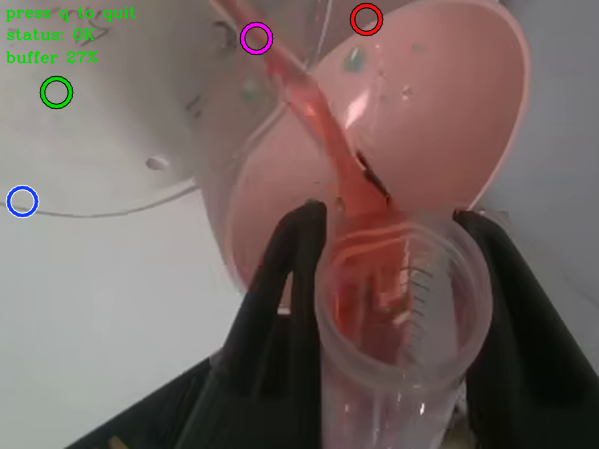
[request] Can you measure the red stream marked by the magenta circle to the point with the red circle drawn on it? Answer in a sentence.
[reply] The 3D distance between the red stream marked by the magenta circle and the point with the red circle drawn on it comes to 2.9 inches.
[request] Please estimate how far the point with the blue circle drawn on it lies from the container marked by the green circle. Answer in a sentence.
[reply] As the crow flies, the point with the blue circle drawn on it to the container marked by the green circle is 1.9 inches.
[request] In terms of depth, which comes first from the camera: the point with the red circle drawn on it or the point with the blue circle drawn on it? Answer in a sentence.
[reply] Comparing the point with the red circle drawn on it and the point with the blue circle drawn on it, the smaller distance from the camera belongs to the point with the red circle drawn on it.
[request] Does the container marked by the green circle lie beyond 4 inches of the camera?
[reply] Yes
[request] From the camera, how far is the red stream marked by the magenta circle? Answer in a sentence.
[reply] The range from the camera to the red stream marked by the magenta circle is 9.1 inches.
